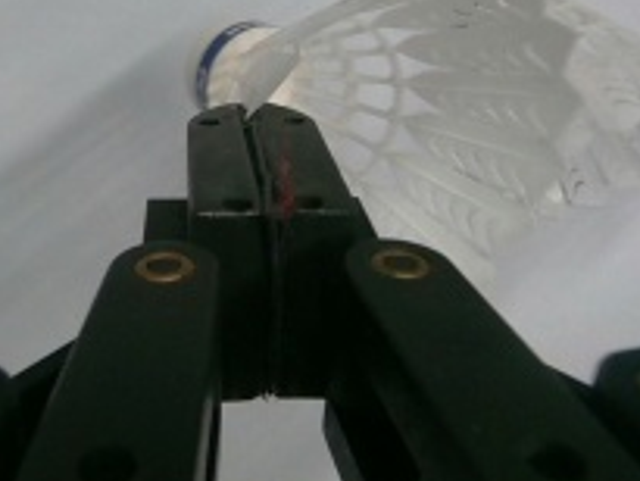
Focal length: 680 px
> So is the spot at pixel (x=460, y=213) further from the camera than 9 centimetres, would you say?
Yes.
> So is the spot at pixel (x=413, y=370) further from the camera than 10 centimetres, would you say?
No.
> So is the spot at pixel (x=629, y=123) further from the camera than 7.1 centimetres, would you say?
Yes.
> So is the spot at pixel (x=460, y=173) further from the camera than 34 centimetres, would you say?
No.
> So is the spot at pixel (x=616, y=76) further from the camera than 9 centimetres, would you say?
Yes.
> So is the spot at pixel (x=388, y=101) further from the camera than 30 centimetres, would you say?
No.
